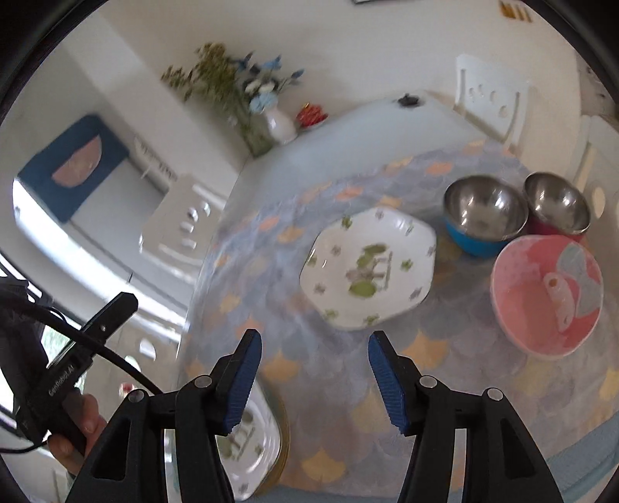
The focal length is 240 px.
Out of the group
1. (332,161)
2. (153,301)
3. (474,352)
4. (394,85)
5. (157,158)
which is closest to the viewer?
(474,352)

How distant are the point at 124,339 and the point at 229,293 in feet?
1.005

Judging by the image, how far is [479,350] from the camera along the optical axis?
0.207 metres

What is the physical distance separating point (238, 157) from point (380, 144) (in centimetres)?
58.6

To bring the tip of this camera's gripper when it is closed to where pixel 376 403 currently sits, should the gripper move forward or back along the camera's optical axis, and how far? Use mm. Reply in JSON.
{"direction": "forward", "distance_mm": 103}

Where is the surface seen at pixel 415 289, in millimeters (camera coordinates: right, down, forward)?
(125, 18, 268)

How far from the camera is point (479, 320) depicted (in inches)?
8.80

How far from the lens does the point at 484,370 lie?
192 mm

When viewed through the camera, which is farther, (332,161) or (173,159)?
(173,159)

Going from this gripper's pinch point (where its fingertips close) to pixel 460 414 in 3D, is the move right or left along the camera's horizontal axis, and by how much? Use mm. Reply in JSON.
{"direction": "right", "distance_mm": 50}

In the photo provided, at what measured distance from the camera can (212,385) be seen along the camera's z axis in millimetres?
73

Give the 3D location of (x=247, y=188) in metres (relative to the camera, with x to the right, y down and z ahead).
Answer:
(-0.207, -0.275, 0.712)

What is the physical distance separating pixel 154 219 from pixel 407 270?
664 millimetres

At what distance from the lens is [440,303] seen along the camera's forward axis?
0.261 metres

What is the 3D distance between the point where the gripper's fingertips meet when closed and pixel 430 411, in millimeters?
79

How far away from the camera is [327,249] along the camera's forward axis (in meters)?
0.369

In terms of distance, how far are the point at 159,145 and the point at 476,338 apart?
107.6 centimetres

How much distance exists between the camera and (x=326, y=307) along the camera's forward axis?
0.316 m

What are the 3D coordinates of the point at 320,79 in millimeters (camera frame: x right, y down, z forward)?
(33, -721, 664)

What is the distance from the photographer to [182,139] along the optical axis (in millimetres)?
682

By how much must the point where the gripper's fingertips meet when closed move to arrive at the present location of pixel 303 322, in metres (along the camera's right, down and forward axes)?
(-0.013, 0.033, 0.209)

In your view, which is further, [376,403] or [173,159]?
[173,159]

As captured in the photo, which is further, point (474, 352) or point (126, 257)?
point (126, 257)

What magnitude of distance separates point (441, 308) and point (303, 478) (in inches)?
10.56

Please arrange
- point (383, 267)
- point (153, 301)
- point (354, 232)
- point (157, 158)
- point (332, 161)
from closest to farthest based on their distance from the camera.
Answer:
1. point (383, 267)
2. point (354, 232)
3. point (332, 161)
4. point (157, 158)
5. point (153, 301)

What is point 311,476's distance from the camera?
20.8 centimetres

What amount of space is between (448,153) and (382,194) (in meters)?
0.190
